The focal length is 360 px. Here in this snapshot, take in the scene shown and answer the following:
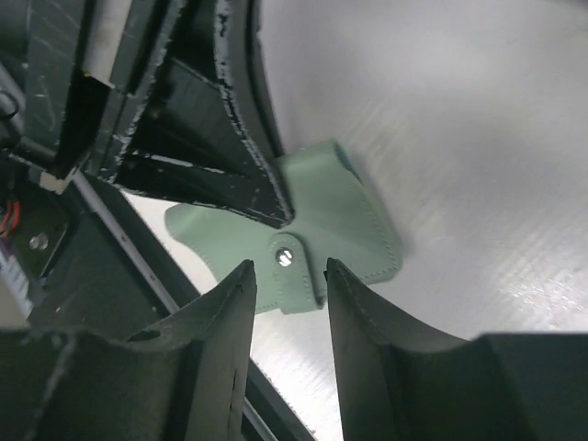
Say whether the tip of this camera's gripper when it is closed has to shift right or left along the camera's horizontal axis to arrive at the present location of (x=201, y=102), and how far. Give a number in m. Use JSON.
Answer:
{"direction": "left", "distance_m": 0.031}

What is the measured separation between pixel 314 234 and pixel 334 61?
0.311 feet

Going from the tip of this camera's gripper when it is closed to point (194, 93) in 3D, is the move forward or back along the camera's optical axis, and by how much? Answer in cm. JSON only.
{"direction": "back", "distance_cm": 2.9}

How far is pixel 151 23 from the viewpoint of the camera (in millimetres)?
88

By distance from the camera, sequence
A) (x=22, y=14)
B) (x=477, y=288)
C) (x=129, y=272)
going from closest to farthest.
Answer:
(x=22, y=14) → (x=477, y=288) → (x=129, y=272)

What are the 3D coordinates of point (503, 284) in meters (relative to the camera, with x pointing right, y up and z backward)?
(0.096, -0.029, -0.162)

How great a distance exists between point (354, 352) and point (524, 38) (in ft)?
0.51

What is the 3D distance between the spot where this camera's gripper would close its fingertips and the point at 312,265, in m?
0.03

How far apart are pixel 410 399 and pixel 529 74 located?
0.16 meters

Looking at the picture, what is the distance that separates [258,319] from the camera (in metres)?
0.22

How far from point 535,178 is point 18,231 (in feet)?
1.25

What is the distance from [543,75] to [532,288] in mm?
92

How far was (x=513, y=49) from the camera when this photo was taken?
156mm

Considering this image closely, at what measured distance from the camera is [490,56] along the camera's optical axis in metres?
0.16

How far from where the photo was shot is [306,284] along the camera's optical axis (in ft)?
0.60

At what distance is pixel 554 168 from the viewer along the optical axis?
0.15 meters

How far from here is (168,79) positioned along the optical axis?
117 millimetres

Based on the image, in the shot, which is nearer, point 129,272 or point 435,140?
point 435,140

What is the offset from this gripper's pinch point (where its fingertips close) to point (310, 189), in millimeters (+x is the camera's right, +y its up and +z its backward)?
(9, 32, -13)

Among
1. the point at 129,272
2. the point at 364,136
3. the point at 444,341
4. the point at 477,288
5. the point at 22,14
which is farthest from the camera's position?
the point at 129,272

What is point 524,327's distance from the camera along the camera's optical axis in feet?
0.52

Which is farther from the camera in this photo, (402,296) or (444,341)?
(402,296)

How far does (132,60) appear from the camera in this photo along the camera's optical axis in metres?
0.09

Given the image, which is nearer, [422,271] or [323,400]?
[422,271]

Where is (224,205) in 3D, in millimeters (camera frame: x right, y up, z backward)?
(-31, 7, -161)

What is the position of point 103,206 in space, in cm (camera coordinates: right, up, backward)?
(-15.6, 1.2, -29.0)
